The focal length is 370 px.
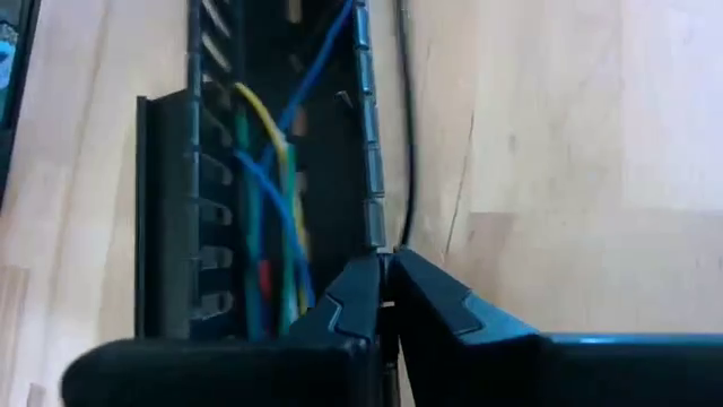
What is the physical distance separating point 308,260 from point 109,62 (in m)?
0.182

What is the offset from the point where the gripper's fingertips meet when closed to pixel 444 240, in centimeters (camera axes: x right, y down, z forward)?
(1.9, -0.6, 2.1)

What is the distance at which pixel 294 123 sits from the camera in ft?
0.480

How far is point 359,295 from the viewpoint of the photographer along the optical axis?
0.073 m

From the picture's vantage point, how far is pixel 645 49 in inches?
4.51

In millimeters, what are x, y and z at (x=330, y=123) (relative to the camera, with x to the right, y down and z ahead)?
(-12, -31, 142)

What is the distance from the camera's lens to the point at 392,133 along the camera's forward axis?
0.142 metres

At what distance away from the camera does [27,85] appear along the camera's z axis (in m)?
0.241

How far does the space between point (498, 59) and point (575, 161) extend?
0.147 feet

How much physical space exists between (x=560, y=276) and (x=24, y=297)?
280mm

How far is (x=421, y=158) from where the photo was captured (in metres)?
0.137

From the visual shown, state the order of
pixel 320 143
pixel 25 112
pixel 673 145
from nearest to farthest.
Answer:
1. pixel 673 145
2. pixel 320 143
3. pixel 25 112

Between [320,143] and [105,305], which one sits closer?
[320,143]

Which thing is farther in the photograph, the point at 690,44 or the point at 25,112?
the point at 25,112

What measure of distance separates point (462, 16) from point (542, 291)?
103 mm

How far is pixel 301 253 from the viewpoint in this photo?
137 mm

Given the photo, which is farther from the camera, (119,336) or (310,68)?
(119,336)

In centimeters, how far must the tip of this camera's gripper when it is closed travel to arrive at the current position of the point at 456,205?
3.6

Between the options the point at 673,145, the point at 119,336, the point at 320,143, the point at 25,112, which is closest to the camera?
the point at 673,145

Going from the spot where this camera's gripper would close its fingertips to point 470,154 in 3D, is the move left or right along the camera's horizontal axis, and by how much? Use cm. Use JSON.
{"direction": "right", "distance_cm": 2.8}

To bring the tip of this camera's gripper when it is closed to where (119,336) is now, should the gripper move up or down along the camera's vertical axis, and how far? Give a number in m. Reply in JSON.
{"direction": "down", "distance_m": 0.048}

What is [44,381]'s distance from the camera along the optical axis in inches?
7.78

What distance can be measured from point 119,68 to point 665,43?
254mm

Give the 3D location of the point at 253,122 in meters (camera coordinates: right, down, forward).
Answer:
(-0.044, -0.033, 0.150)

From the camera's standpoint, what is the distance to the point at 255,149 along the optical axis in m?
0.147

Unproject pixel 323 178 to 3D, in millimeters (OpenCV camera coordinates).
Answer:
(-14, -10, 140)

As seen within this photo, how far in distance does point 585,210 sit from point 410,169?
0.194 feet
